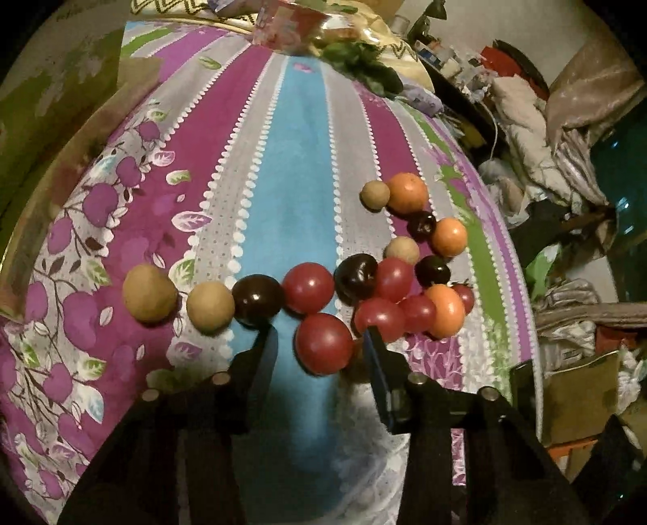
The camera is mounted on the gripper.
The striped bedsheet @ x=283, y=182 vs the point at x=272, y=448: is the first one nearer the camera?
No.
The point at x=374, y=465 vs the point at x=446, y=314: is the first one nearer the camera?
Yes.
The point at x=160, y=211 vs the point at x=184, y=387: is the first one nearer the camera?
No.
The point at x=290, y=437 vs the point at x=347, y=233: is the first one nearer the camera?
Yes.
Estimate the distance that separates the striped bedsheet @ x=283, y=182 and the point at x=160, y=211. Report lengths in inches.
3.4 inches.
Give an estimate of the distance between the point at x=184, y=387 and the point at x=347, y=233. Report lengths in inches.
5.6 inches.
